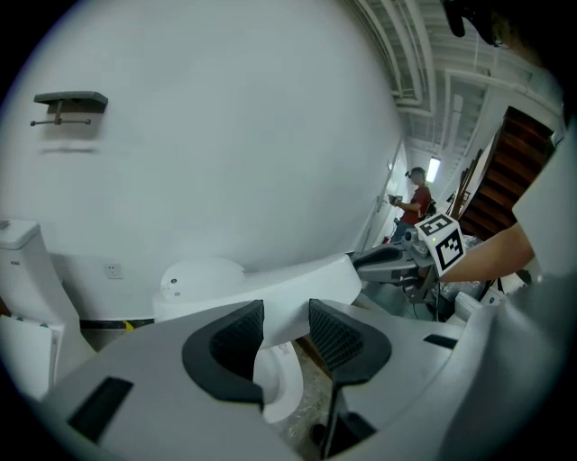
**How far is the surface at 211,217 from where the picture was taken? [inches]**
That's 21.6 inches.

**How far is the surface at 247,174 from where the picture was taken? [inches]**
That's 22.3 inches.

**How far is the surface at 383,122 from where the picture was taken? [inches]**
That's 42.2 inches.

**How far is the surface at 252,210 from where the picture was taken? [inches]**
That's 26.1 inches.

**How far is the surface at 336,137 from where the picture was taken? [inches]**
That's 30.7 inches.

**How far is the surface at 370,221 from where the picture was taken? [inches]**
That's 76.1 inches.

